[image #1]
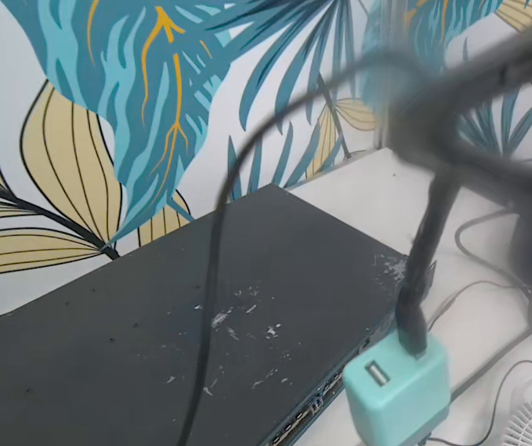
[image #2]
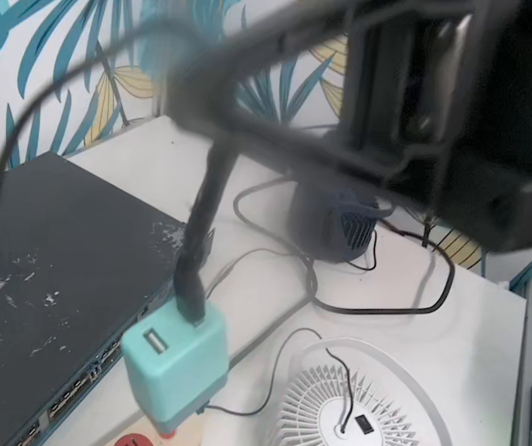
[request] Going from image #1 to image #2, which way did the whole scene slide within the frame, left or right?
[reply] left
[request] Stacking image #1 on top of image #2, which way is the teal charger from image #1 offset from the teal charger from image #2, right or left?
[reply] right
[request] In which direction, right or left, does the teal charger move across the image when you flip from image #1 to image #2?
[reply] left
